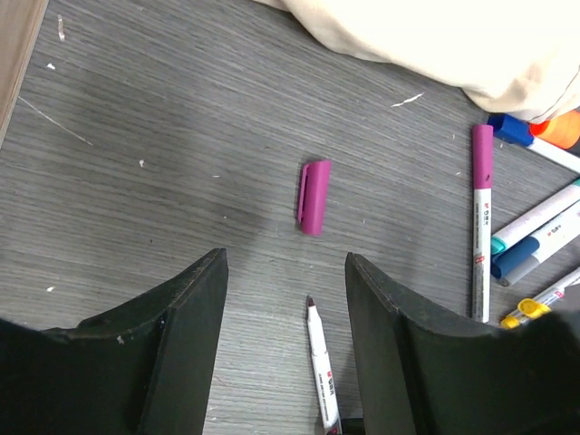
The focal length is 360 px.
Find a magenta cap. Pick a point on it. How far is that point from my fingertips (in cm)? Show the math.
Where the fingertips would meet: at (284, 259), depth ≈ 14.9 cm
Magenta cap: at (317, 171), depth ≈ 19.3 cm
Forward = object depth - fingertip depth = 19.3 - 14.9 = 4.4 cm
Right of the fingertips ≈ 1.7 cm
Down from the fingertips ≈ -4.3 cm
Straight-line distance = √(forward² + right² + down²) = √(4.4² + 1.7² + (-4.3)²) = 6.4 cm
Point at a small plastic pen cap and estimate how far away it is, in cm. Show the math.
Position in the image: (512, 130)
Opposite edges: (487, 120), (533, 138)
Size in pixels = √((533 - 487)² + (138 - 120)²) = 49 px
Actual size ≈ 3.4 cm
Distance from the camera = focal length · actual size / size in pixels = 360 · 3.4 / 49 = 25.0 cm
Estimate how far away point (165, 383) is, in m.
0.077
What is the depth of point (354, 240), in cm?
21.6
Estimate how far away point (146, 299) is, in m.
0.091
